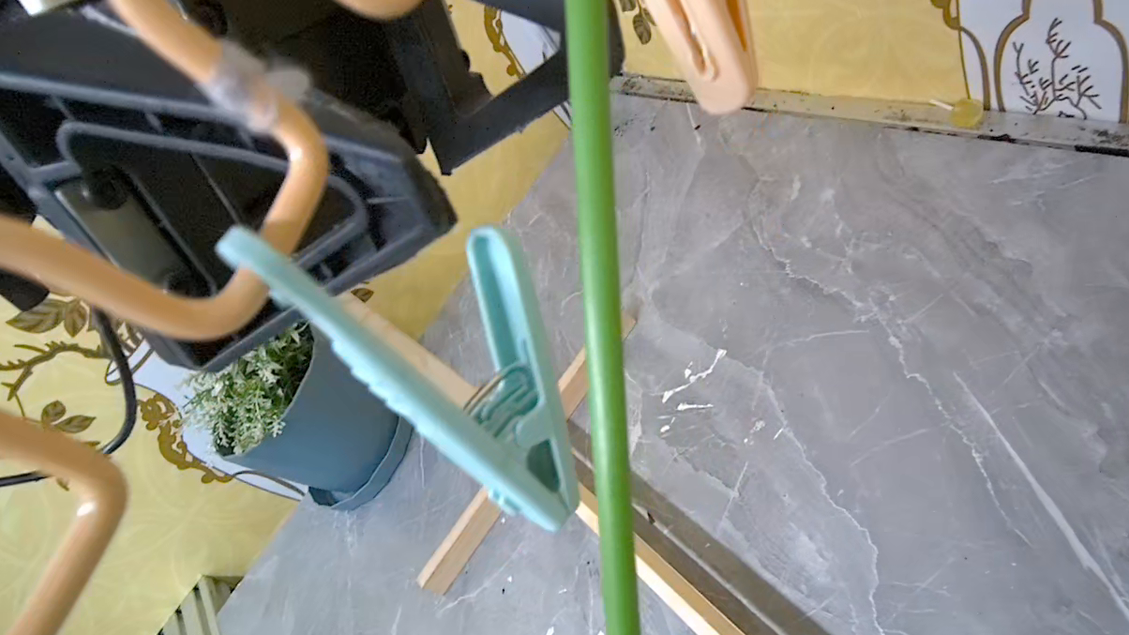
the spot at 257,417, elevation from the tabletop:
0.136 metres
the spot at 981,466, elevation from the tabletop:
0.000 metres
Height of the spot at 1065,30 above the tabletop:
0.051 metres
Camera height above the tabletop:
0.384 metres
